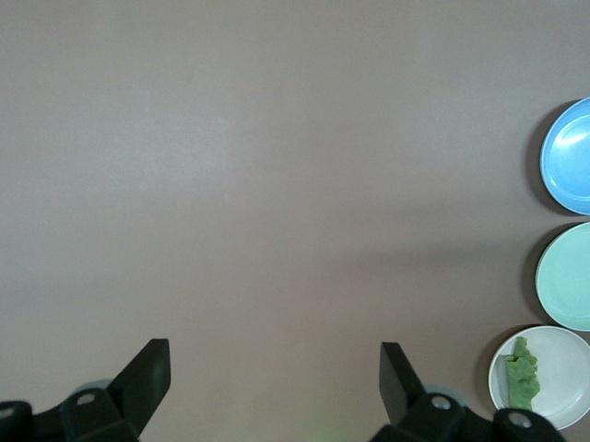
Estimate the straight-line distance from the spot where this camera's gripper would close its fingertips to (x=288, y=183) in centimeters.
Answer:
47.0

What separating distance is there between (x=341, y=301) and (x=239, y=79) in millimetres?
422

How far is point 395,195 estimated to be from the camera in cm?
61.8

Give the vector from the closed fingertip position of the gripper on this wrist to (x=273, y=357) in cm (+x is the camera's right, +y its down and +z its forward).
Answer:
(-3.5, 18.5, 49.8)

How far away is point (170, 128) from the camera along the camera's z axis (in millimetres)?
602

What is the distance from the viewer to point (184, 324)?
65.4 centimetres

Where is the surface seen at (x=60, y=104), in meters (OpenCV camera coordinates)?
(-0.401, -0.203, 0.597)

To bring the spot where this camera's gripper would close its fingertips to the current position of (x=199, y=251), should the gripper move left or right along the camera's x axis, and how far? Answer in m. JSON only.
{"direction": "left", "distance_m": 0.164}

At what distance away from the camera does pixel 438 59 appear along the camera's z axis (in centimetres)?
58.5

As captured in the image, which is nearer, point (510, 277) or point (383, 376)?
point (383, 376)

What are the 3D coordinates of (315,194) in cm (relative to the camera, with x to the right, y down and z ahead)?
(3.1, -5.2, 61.8)

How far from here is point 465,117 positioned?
1.964ft

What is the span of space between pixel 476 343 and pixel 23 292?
83.6 centimetres

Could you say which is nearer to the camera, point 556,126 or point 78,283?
point 556,126

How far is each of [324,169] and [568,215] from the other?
43.5cm

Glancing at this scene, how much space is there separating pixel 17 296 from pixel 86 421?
2.349 ft

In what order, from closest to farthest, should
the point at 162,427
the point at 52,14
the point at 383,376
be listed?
the point at 383,376, the point at 52,14, the point at 162,427

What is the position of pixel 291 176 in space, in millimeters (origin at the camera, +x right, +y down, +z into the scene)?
(-11, -83, 614)

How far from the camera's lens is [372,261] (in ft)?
2.08

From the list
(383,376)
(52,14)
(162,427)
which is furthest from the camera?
(162,427)

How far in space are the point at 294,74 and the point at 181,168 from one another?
24.9 cm

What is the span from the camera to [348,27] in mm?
578

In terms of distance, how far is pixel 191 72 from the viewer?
1.933 ft

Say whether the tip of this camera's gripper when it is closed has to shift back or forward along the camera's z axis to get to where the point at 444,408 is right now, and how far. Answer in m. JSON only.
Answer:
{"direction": "back", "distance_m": 0.061}

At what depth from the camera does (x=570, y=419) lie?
2.134 ft

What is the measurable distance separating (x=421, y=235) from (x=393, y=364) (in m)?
0.53
